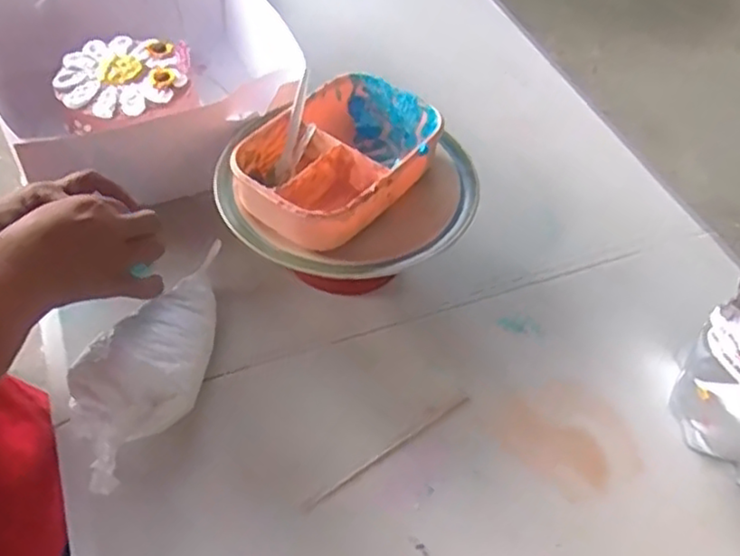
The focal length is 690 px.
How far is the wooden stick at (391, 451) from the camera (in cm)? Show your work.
Edge pixels: (303, 510), (467, 397)
Actual span ≈ 17.8 cm
Span in the image = √((467 - 303)² + (510 - 397)²) = 199 px
Depth = focal length × actual span / span in the image = 690 × 17.8 / 199 = 61.7 cm
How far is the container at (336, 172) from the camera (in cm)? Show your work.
Edge pixels: (259, 221), (415, 95)
Actual span ≈ 20.3 cm
Span in the image = √((415 - 259)² + (221 - 95)²) = 201 px
Depth = focal length × actual span / span in the image = 690 × 20.3 / 201 = 69.7 cm
